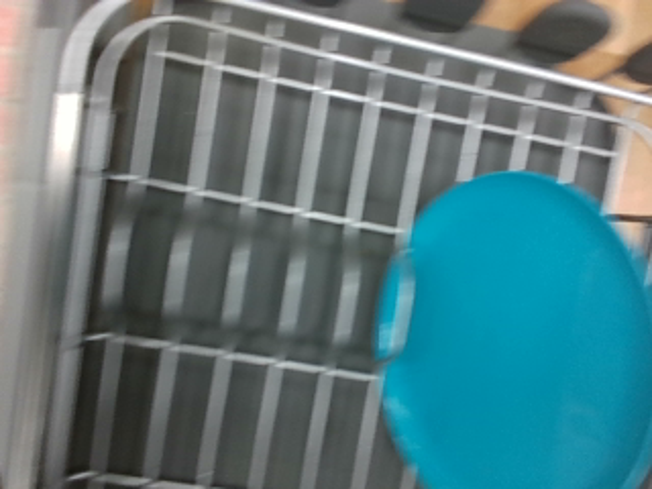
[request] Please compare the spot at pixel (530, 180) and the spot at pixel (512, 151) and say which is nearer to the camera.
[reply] the spot at pixel (530, 180)
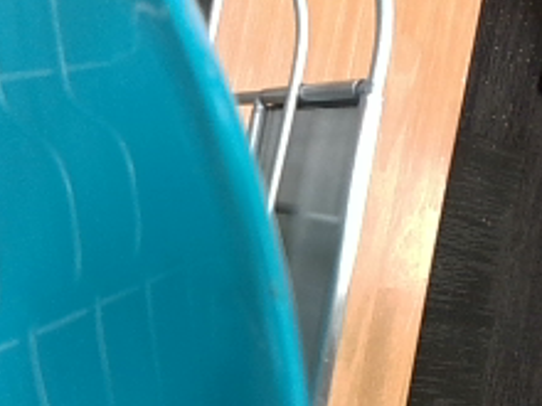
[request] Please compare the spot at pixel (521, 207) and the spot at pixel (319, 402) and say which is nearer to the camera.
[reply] the spot at pixel (319, 402)
